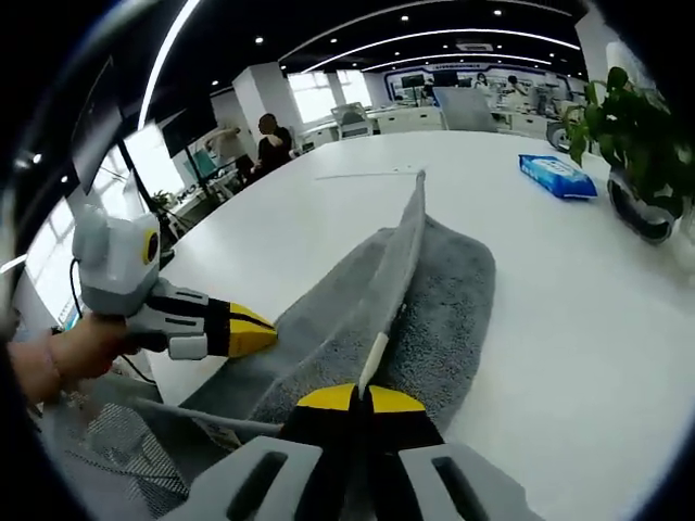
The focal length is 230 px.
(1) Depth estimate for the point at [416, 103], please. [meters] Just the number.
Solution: 3.941
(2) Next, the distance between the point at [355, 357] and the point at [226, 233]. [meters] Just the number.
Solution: 0.493
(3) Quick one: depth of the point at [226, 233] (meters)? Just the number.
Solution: 0.478
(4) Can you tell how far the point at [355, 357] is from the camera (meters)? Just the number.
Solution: 0.127
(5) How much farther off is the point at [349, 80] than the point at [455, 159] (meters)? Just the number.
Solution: 4.074
